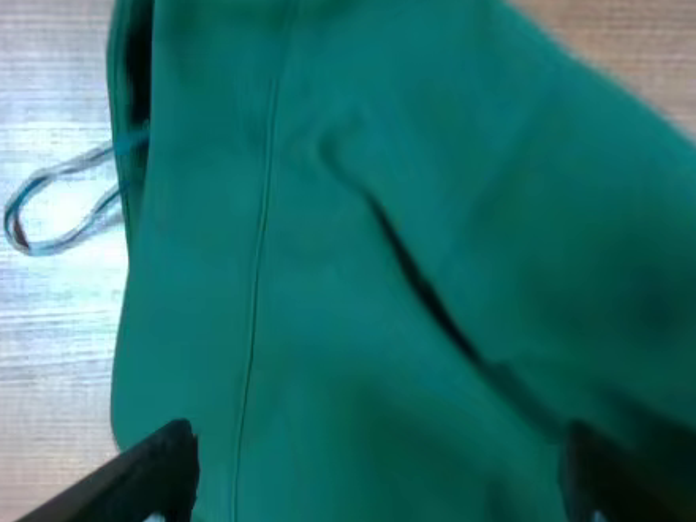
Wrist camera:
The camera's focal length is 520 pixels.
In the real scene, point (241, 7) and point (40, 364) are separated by 14.9 cm, point to point.
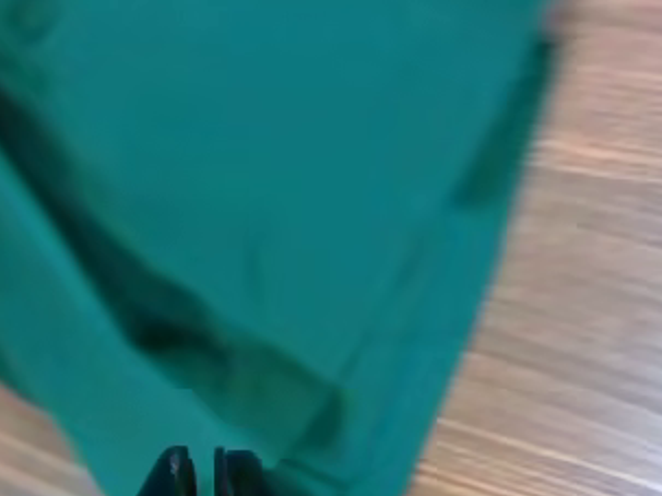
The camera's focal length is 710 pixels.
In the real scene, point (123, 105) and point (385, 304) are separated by 14.7 cm, point to point.
